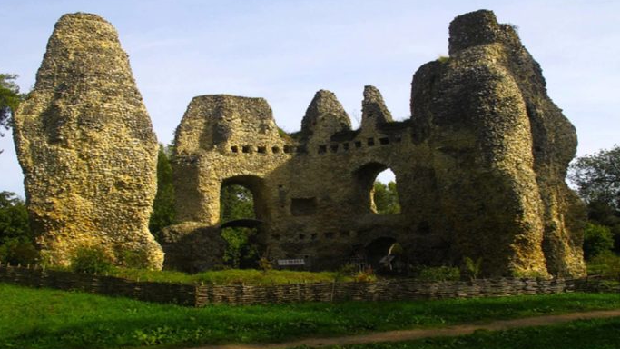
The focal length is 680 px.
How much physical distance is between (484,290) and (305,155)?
568 inches

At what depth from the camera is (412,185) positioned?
96.4 feet

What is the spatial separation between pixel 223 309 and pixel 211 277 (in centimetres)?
407

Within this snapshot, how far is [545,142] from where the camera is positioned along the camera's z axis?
2643cm

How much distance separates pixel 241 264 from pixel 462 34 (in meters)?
14.9

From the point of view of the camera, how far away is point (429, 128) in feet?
93.0

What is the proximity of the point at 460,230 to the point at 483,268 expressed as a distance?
1.68 m

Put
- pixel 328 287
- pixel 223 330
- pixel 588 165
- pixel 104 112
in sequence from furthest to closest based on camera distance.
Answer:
pixel 588 165
pixel 104 112
pixel 328 287
pixel 223 330

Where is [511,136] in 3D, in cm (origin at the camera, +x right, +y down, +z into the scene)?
(733, -137, 2491)

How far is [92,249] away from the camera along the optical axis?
2037 cm

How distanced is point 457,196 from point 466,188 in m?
0.43

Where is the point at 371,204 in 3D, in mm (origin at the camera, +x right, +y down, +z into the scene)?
(2914, 1393, 32299)

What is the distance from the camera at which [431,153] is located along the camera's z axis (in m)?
28.0

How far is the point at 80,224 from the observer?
21705 millimetres

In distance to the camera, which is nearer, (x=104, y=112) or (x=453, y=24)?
(x=104, y=112)

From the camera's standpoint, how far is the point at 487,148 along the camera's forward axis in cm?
2464

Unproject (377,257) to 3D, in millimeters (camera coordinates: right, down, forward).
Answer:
(3061, 3785, 31181)

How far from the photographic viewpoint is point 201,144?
30896 millimetres

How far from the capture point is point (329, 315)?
1511 centimetres

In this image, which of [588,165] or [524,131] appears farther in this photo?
[588,165]

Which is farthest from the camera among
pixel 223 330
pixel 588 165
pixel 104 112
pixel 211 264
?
pixel 588 165

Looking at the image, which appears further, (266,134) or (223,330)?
(266,134)

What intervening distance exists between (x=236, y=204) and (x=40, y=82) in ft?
91.7
